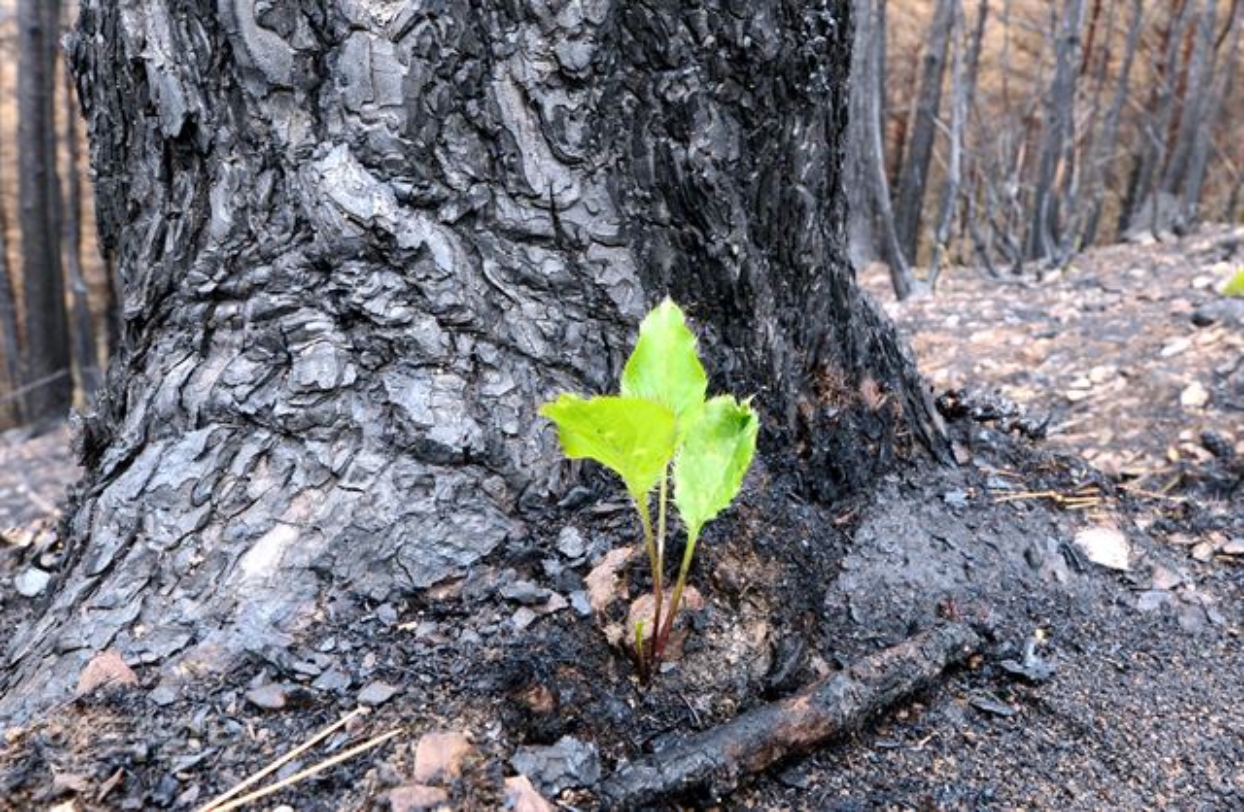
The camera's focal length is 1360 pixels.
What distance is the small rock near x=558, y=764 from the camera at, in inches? Approximately 20.3 in.
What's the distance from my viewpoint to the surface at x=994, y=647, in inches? Somewhere near 25.5 in.
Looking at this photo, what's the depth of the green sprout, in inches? Somewhere near 19.9 in.
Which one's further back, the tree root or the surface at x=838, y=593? The surface at x=838, y=593, I'd say.
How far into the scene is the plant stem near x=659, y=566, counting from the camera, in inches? Around 21.3 in.
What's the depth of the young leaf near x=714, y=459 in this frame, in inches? 21.3 in from the camera.
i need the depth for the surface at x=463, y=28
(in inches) It's 23.1 in away.
